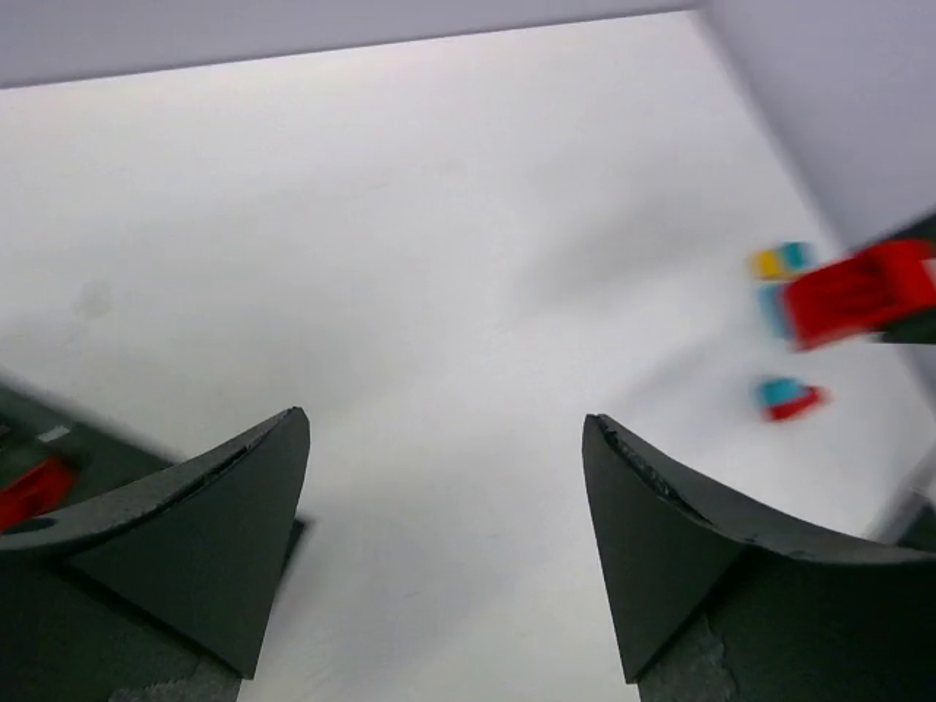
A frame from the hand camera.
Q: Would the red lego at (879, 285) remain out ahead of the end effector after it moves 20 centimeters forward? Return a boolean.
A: False
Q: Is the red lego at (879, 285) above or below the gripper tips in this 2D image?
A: Above
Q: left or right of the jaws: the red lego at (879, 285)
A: right
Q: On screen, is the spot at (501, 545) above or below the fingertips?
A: Below
